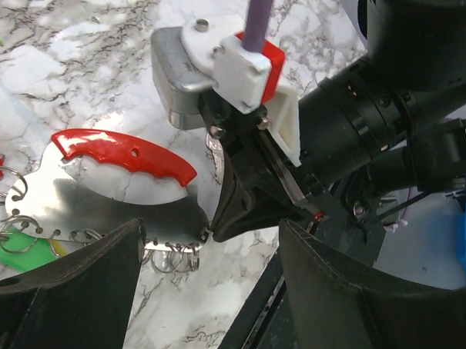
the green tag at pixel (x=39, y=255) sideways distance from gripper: left by 11.0 centimetres
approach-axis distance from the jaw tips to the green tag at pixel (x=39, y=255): 0.7 centimetres
